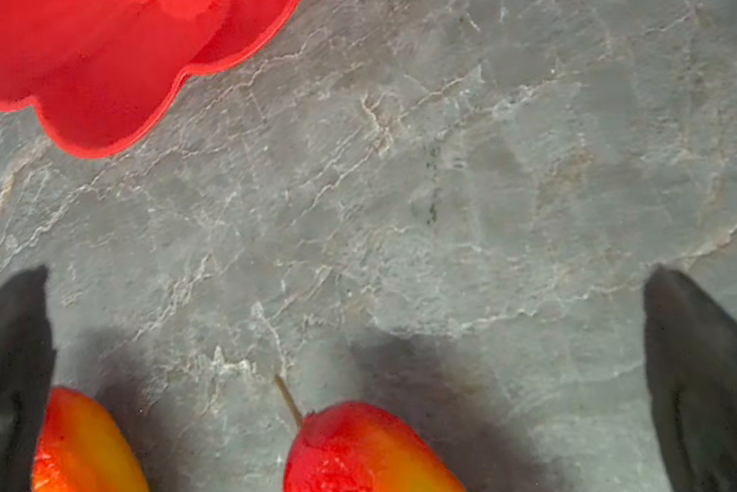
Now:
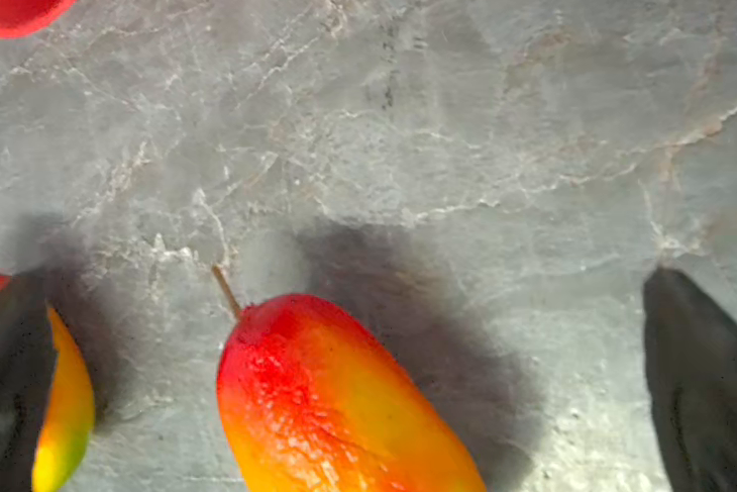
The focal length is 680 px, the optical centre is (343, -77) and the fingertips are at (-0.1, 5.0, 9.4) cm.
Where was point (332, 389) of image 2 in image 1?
[392, 488]
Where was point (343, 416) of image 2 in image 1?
out of view
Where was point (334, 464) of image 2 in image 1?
out of view
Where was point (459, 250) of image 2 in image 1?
[503, 358]
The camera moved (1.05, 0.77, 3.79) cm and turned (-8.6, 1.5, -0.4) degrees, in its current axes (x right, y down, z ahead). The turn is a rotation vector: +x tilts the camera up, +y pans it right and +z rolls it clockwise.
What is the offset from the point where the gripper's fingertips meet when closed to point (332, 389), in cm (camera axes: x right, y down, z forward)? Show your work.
In image 1: (392, 488)
Lens distortion: small, but non-square pixels can throw off triangulation
Depth ≈ 17.2 cm
Right of the camera ≈ -0.3 cm
Down from the camera ≈ 11.1 cm
From the fingertips = (right, down, depth) - fingertips = (-0.3, 11.1, 17.2) - (-0.1, 5.0, 9.4) = (-0.2, 6.1, 7.8) cm
Between the fingers? no
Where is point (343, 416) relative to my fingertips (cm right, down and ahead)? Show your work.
In image 1: out of view, so can't triangulate
Depth ≈ 16.8 cm
Right of the camera ≈ 0.0 cm
Down from the camera ≈ 11.4 cm
From the fingertips = (right, down, depth) - fingertips = (0.0, 11.4, 16.8) - (-0.1, 5.0, 9.4) = (0.1, 6.4, 7.4) cm
Between the fingers? no
